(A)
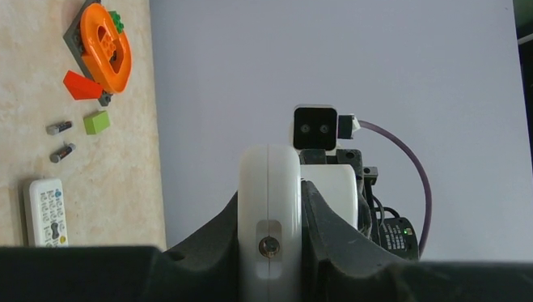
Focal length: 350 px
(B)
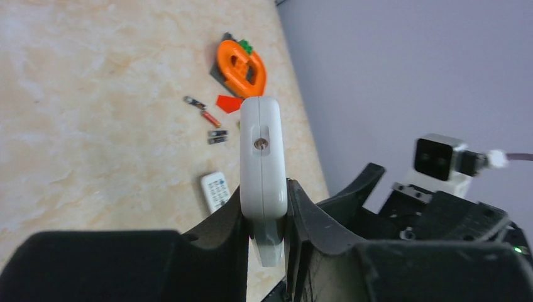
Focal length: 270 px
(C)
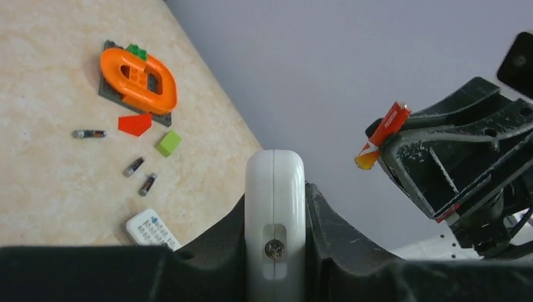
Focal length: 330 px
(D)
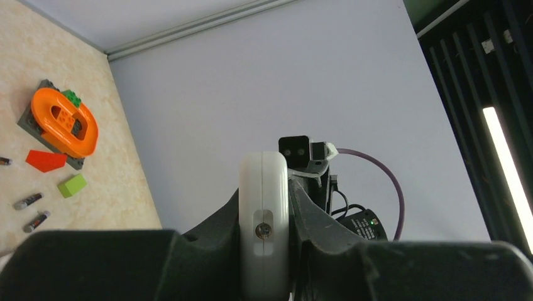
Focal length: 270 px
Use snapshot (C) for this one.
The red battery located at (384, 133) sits 18.4 cm from the camera.
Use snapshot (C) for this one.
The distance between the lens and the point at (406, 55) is 72.5 cm.
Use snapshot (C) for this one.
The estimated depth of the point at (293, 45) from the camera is 81.0 cm.
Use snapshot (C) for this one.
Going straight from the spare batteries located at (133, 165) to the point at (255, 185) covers 44.0 cm.
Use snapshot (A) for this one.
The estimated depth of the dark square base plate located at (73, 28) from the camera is 49.1 cm.
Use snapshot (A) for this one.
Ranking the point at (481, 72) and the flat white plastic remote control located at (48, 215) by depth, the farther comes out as the point at (481, 72).
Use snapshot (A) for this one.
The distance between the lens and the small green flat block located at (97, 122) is 53.4 cm.
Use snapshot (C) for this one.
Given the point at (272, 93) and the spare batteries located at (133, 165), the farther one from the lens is the point at (272, 93).
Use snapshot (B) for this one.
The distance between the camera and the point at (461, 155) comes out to 27.0 cm.
